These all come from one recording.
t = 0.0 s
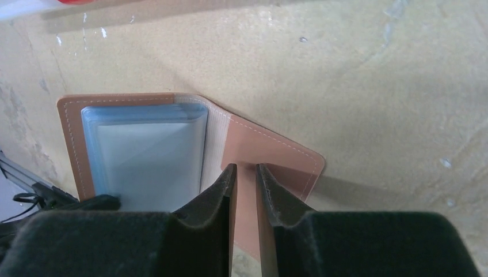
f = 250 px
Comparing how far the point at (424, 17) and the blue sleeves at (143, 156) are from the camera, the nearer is the point at (424, 17).
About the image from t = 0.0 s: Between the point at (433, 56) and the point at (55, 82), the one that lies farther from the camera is the point at (55, 82).
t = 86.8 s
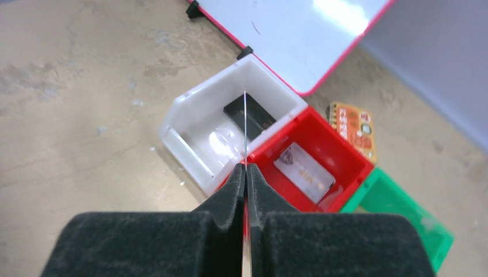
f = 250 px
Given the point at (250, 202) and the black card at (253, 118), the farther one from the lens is the black card at (253, 118).
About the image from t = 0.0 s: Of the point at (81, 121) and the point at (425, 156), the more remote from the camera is the point at (81, 121).
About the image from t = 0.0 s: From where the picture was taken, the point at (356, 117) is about eleven centimetres away.
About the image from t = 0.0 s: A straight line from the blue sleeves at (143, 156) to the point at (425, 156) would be fifteen centimetres long.
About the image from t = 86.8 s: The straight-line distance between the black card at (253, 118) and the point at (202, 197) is fifteen centimetres.
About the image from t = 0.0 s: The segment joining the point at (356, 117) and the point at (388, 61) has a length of three centimetres.
